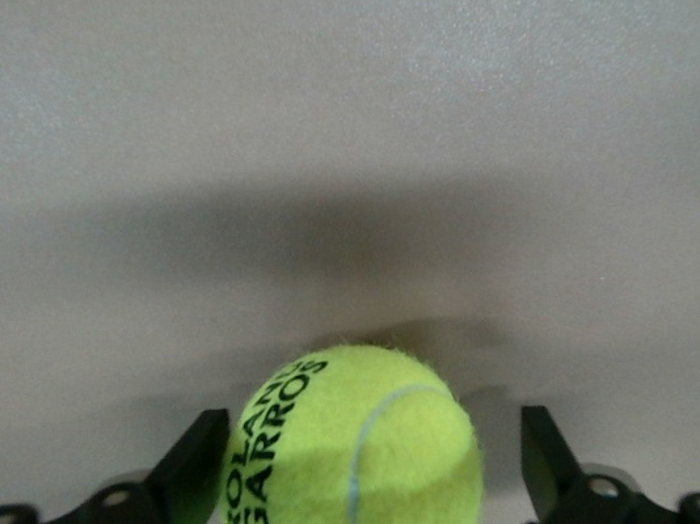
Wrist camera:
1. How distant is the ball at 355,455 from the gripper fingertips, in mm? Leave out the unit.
50
